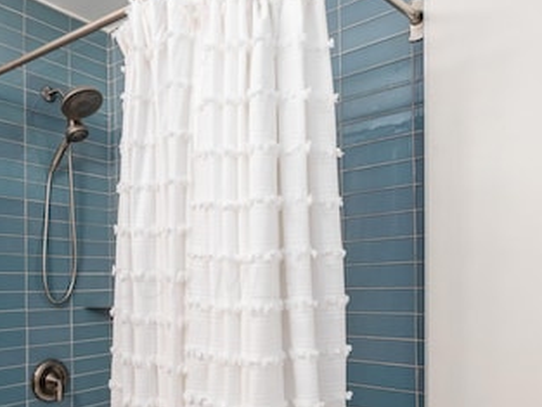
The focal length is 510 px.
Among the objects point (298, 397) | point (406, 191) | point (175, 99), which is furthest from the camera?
point (406, 191)

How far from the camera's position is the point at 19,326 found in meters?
1.91

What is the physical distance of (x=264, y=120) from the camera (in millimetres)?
1111

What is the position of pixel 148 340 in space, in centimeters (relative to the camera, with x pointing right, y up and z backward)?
(-30, -34, -120)

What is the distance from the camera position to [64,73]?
2.27 meters

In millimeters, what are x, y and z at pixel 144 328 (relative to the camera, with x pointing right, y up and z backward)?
(-312, -307, -1202)

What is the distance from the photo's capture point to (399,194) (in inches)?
65.9

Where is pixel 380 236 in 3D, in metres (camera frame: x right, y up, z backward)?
(0.33, -0.11, -1.69)

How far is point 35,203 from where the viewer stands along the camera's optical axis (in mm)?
2047

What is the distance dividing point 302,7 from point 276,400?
0.82m

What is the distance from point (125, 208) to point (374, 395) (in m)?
0.98

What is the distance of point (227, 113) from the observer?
45.1 inches

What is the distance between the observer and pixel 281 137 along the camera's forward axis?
45.0 inches

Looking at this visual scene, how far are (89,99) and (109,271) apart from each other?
814 mm

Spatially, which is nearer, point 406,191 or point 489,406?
point 489,406

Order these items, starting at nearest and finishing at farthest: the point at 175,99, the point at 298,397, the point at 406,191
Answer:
the point at 298,397, the point at 175,99, the point at 406,191

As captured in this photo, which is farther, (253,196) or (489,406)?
(489,406)

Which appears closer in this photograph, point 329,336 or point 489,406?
point 329,336

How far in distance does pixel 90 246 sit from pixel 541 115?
5.71 ft

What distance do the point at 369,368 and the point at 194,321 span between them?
2.52ft

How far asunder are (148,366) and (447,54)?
1.18 metres

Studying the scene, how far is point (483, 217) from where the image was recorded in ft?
4.87

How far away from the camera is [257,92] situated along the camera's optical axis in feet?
3.68
